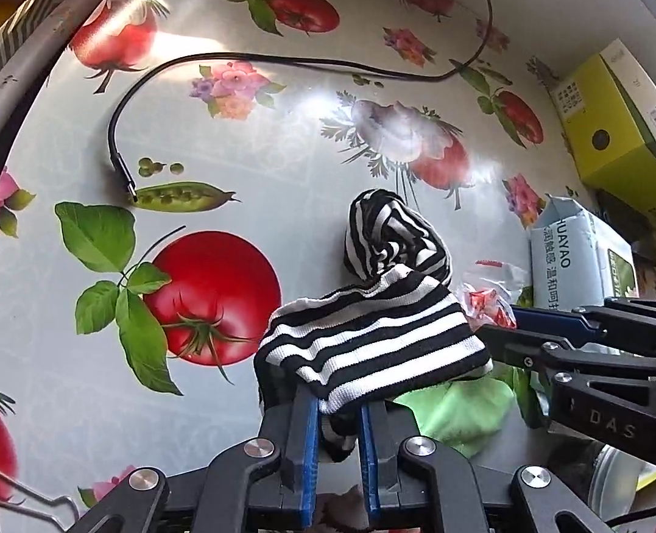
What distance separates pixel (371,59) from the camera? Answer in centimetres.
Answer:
About 27 centimetres from the camera.
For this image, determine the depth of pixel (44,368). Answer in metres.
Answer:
Close to 0.14 metres.
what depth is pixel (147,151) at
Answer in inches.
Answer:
Pixel (147,151) sits about 7 inches away.
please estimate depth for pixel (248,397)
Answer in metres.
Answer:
Depth: 0.17 metres.
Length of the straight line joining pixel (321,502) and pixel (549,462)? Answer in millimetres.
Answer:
It's about 183 millimetres.
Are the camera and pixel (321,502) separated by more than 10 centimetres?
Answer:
yes
